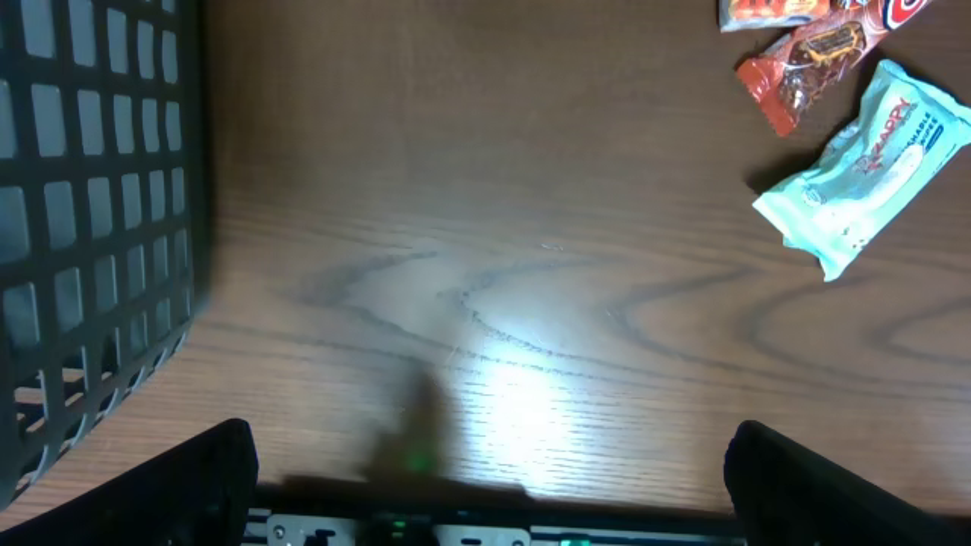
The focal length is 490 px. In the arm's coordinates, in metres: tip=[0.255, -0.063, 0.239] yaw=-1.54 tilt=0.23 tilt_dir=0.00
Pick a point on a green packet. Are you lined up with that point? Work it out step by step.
Green packet: pixel (835, 203)
Going straight down, the gripper lands at: (485, 240)
Error right in the picture ≈ 0.213 m
Error up in the picture ≈ 0.029 m
Picture right, in the arm's axes = (cos(yaw), sin(yaw)) = (cos(-1.54), sin(-1.54)) = (0.031, -1.000)
Picture up, in the arm's axes = (-sin(yaw), cos(yaw)) = (1.000, 0.031)
Move = error right * picture right + error up * picture up = 0.213 * (0.031, -1.000) + 0.029 * (1.000, 0.031) = (0.036, -0.212) m
Target = tip + move = (0.255, -0.063) + (0.036, -0.212) = (0.291, -0.275) m
Length of the move = sqrt(0.036^2 + (-0.212)^2) = 0.215 m
Lined up (within 0.02 m)? 0.215 >= 0.02, so no
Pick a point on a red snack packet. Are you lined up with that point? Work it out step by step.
Red snack packet: pixel (786, 76)
Going straight down, the gripper lands at: (485, 240)
Error right in the picture ≈ 0.182 m
Error up in the picture ≈ 0.104 m
Picture right, in the arm's axes = (cos(yaw), sin(yaw)) = (cos(-1.54), sin(-1.54)) = (0.031, -1.000)
Picture up, in the arm's axes = (-sin(yaw), cos(yaw)) = (1.000, 0.031)
Move = error right * picture right + error up * picture up = 0.182 * (0.031, -1.000) + 0.104 * (1.000, 0.031) = (0.110, -0.179) m
Target = tip + move = (0.255, -0.063) + (0.110, -0.179) = (0.365, -0.242) m
Length of the move = sqrt(0.110^2 + (-0.179)^2) = 0.210 m
Lined up (within 0.02 m)? 0.210 >= 0.02, so no
